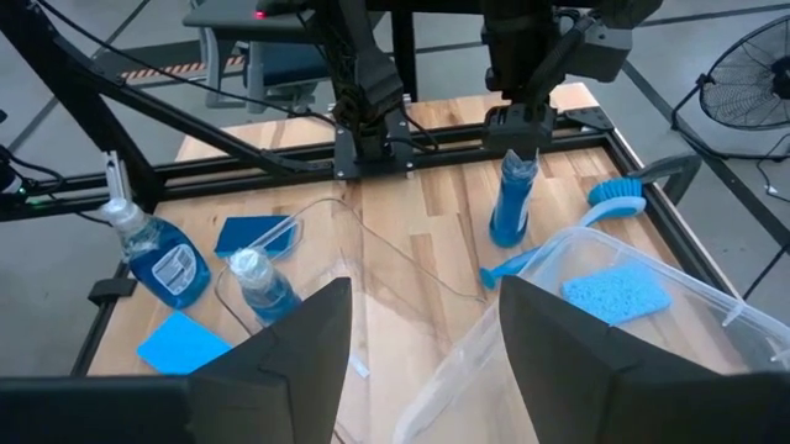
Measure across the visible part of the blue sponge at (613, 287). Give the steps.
Real span: about 6.5 cm
Opposite edges: (608, 268), (623, 322)
Span in pixels = sqrt((623 - 608)^2 + (322 - 268)^2) = 56 px
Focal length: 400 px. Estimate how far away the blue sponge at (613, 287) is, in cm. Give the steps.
Depth = focal length * real span / span in pixels = 400 * 6.5 / 56 = 46.4 cm
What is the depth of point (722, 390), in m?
0.043
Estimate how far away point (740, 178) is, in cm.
165.7
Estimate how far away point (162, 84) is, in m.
2.495
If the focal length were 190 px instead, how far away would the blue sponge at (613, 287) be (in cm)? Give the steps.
Depth = focal length * real span / span in pixels = 190 * 6.5 / 56 = 22.1 cm
